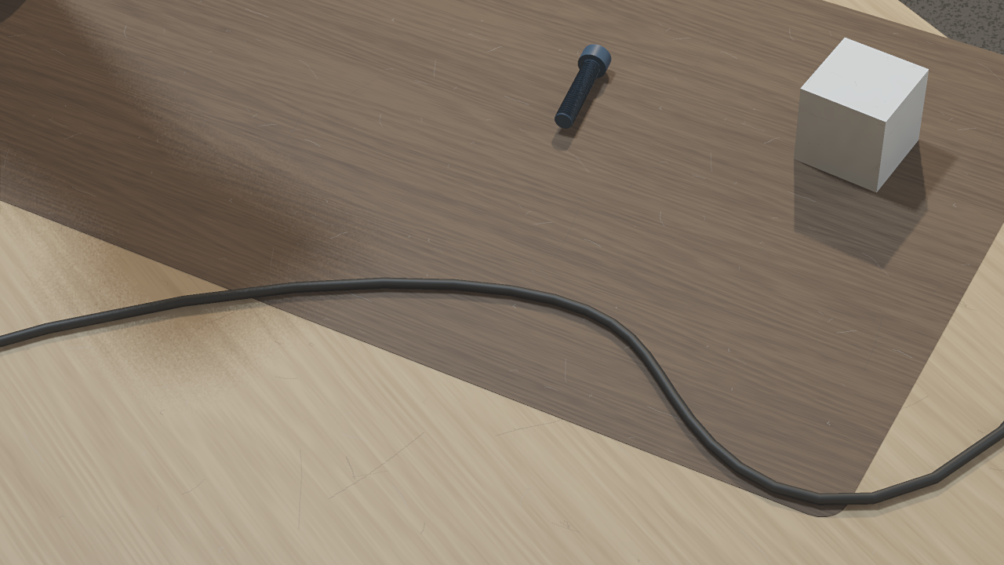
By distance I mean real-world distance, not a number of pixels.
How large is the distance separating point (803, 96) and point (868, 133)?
1.43 inches

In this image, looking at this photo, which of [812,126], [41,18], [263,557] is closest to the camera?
[263,557]

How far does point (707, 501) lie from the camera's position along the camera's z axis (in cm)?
97.8

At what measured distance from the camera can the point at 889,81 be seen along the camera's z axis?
110.0 centimetres

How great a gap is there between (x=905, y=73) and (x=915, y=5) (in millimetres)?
1385

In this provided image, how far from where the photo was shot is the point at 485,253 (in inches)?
42.82

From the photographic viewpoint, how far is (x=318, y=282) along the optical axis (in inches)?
42.07

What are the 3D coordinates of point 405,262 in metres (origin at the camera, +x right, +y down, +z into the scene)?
(-0.046, -0.010, 1.084)

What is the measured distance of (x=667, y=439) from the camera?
3.290 ft

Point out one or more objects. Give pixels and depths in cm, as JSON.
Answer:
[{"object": "block", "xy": [860, 114], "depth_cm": 108.6}]

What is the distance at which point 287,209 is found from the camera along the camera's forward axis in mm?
1112

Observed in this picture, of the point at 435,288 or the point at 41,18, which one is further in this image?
the point at 41,18

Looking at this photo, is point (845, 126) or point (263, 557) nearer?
point (263, 557)

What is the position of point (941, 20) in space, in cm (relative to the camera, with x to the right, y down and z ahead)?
(47.0, -28.1, 243.4)

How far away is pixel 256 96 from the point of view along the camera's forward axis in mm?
1172

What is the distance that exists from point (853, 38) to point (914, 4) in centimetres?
129.7

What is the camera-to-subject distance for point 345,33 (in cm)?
120.7

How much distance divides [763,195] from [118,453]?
338mm
